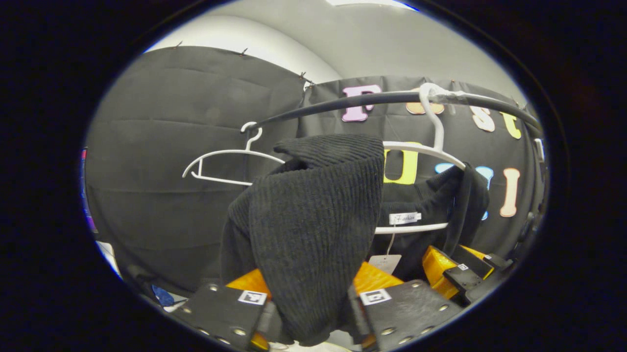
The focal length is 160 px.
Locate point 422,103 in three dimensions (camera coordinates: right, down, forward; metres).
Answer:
(0.119, -0.092, 0.118)

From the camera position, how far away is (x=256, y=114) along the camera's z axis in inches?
33.89

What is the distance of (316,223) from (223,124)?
88.6 centimetres

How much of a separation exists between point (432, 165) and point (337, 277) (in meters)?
0.75

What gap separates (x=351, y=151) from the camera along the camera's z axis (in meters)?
0.09

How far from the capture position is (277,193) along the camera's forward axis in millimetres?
85

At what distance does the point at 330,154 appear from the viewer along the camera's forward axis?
0.09m

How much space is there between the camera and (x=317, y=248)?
7.6 centimetres

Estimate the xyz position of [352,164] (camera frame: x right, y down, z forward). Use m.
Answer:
(0.022, -0.009, 0.085)

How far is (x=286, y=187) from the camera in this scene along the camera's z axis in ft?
0.28

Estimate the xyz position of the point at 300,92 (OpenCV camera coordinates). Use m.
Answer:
(-0.104, -0.805, 1.103)

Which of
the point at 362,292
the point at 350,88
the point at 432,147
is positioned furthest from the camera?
the point at 350,88

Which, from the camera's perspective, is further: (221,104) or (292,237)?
(221,104)

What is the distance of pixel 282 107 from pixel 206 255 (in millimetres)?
1203

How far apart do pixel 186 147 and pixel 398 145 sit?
2.801ft

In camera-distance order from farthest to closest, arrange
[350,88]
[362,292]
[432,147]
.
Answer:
[350,88], [432,147], [362,292]

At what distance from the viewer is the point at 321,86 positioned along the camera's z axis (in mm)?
1045

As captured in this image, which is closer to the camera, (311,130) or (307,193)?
(307,193)

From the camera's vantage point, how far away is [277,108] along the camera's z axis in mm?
966

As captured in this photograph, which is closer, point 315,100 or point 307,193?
point 307,193

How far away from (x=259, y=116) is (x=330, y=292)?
1.02 metres

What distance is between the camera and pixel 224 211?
73.9 centimetres

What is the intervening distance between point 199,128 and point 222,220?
1.887 feet
